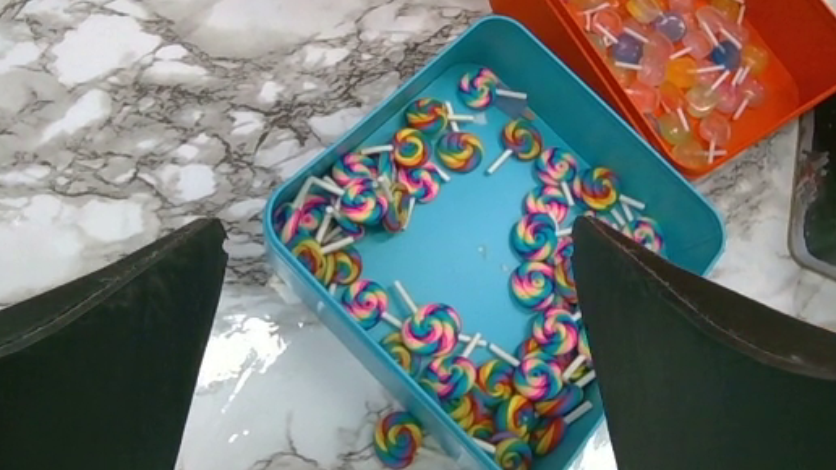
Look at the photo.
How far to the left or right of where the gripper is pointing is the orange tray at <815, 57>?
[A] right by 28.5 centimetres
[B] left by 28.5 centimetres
[A] right by 28.5 centimetres
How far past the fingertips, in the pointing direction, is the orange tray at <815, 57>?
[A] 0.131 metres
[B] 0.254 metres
[B] 0.254 metres
